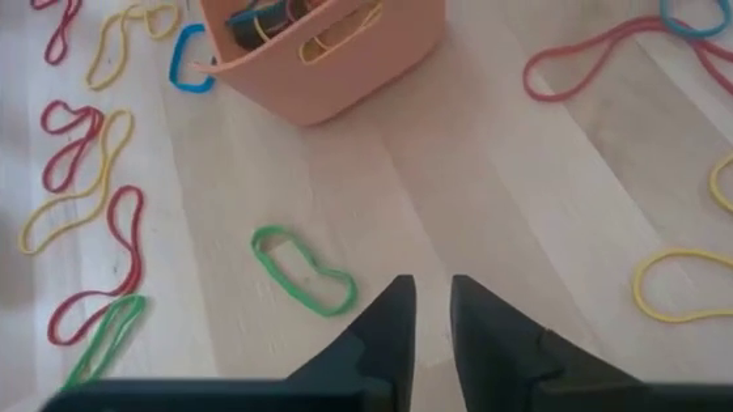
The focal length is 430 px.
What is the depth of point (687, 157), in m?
0.19
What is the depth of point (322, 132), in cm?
26.7
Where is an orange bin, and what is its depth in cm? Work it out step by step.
Pixel: (306, 90)
Opposite edges: (215, 62), (416, 62)
Size in the image = 416 − 215 = 201 px
True size ≈ 11.5 cm
Depth = focal length × true size / size in the image = 430 × 11.5 / 201 = 24.6 cm
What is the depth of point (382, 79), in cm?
24.9
